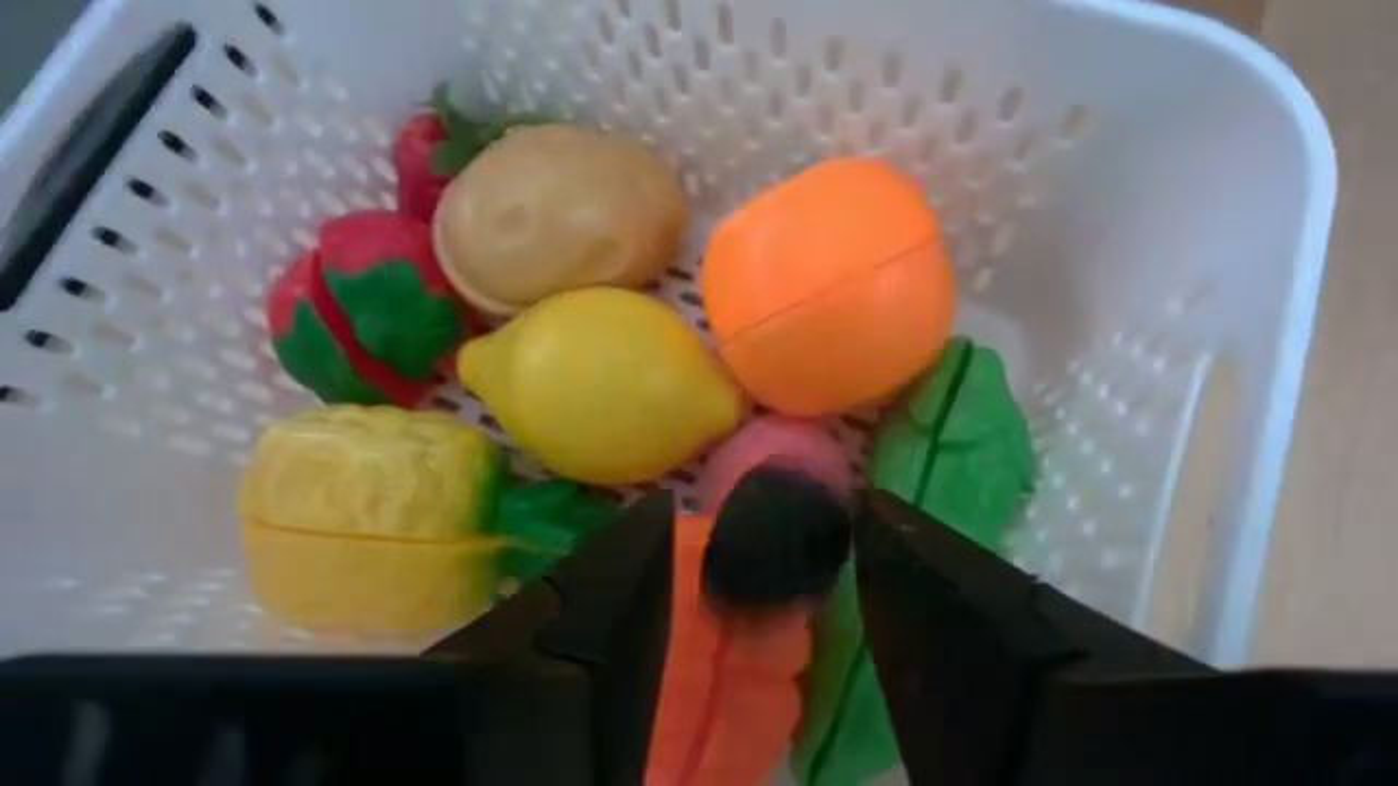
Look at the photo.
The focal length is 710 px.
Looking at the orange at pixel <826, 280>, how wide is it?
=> 4.7 cm
